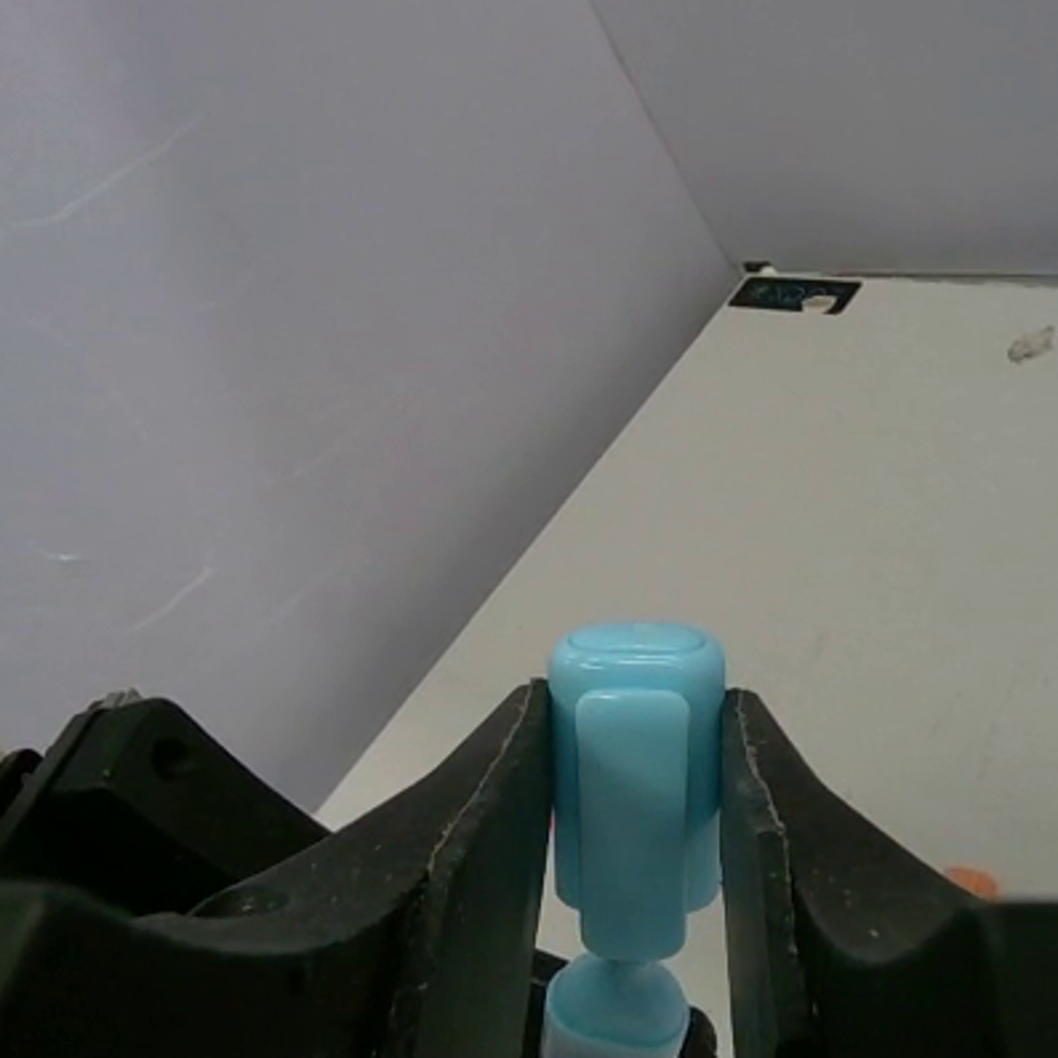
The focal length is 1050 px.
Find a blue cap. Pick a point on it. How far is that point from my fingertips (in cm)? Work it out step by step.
Where the fingertips would meet: pixel (639, 718), depth ≈ 14.9 cm
Blue cap: pixel (638, 686), depth ≈ 13.3 cm
Ahead = object depth − fingertip depth = 13.3 − 14.9 = -1.6 cm
Right of the fingertips ≈ 0.1 cm
Down from the fingertips ≈ -0.6 cm
Total distance = √(ahead² + right² + down²) = √((-1.6)² + 0.1² + (-0.6)²) = 1.7 cm
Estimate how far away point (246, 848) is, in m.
0.177
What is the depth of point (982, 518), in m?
0.565
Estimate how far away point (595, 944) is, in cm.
14.9
